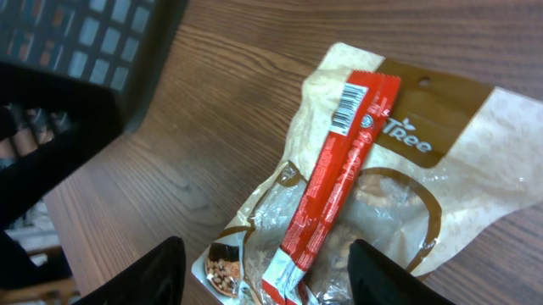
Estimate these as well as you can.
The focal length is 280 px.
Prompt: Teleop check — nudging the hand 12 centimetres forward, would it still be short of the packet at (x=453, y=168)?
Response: No

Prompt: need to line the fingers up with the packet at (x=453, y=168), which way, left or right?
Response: For the packet at (x=453, y=168), it's right.

